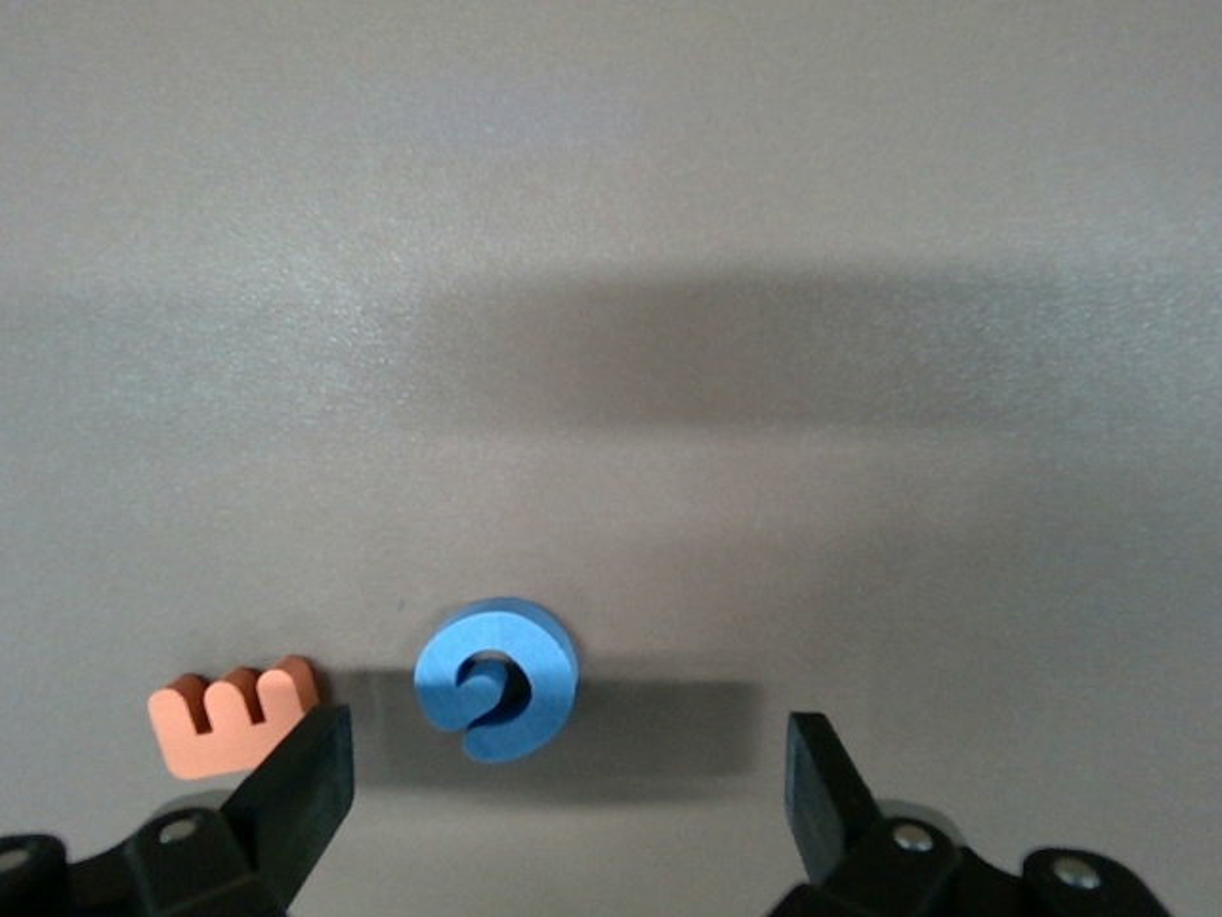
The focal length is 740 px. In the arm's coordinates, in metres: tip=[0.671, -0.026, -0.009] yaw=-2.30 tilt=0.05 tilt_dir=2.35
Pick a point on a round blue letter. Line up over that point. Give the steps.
Round blue letter: pixel (499, 681)
Going straight down, the gripper lands at: (570, 746)
Offset right in the image ≈ -0.014 m
Offset up in the image ≈ 0.020 m
Image right, in the arm's axes = (cos(yaw), sin(yaw)) = (cos(-2.30), sin(-2.30)) = (-0.666, -0.746)
Image up, in the arm's axes = (-sin(yaw), cos(yaw)) = (0.746, -0.666)
Move = offset right · image right + offset up · image up = -0.014 · (-0.666, -0.746) + 0.020 · (0.746, -0.666) = (0.024, -0.003) m
New position = tip + move = (0.671, -0.026) + (0.024, -0.003) = (0.695, -0.029) m
Length of the move = √(0.024² + (-0.003)²) = 0.024 m
Lined up to begin with (within 0.02 m)? 0.024 ≥ 0.02, so no
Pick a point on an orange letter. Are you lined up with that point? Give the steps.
Orange letter: pixel (233, 713)
Going straight down, the gripper lands at: (570, 746)
Offset right in the image ≈ -0.069 m
Offset up in the image ≈ 0.014 m
Image right, in the arm's axes = (cos(yaw), sin(yaw)) = (cos(-2.30), sin(-2.30)) = (-0.666, -0.746)
Image up, in the arm's axes = (-sin(yaw), cos(yaw)) = (0.746, -0.666)
Move = offset right · image right + offset up · image up = -0.069 · (-0.666, -0.746) + 0.014 · (0.746, -0.666) = (0.056, 0.042) m
New position = tip + move = (0.671, -0.026) + (0.056, 0.042) = (0.727, 0.016) m
Length of the move = √(0.056² + 0.042²) = 0.070 m
Lined up (within 0.02 m)? 0.070 ≥ 0.02, so no
